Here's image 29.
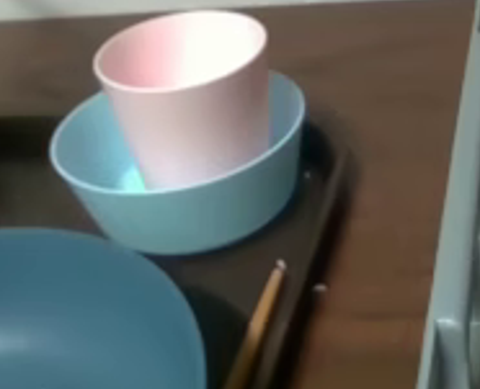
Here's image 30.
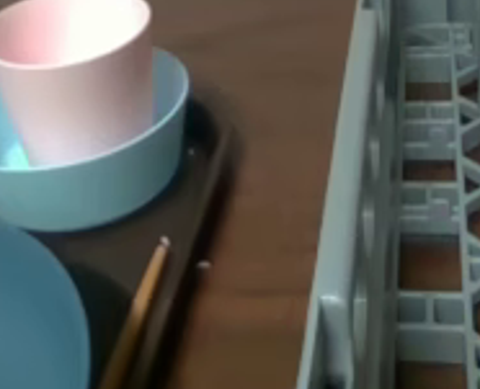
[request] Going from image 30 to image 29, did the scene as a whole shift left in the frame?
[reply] No
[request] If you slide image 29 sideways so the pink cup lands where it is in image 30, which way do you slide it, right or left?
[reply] Left
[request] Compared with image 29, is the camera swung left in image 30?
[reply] No
